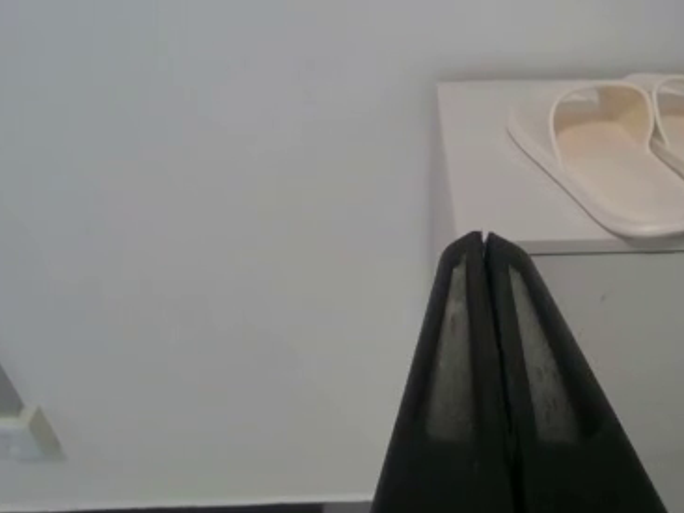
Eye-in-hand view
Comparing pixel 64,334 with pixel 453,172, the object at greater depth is pixel 64,334.
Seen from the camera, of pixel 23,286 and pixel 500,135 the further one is pixel 23,286.
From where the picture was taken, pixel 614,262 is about 0.334 meters away.
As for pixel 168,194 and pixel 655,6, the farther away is pixel 168,194.
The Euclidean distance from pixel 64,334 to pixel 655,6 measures 0.722 meters.
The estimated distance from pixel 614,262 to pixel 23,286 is 0.634 meters.
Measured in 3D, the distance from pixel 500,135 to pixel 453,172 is 0.075 meters.
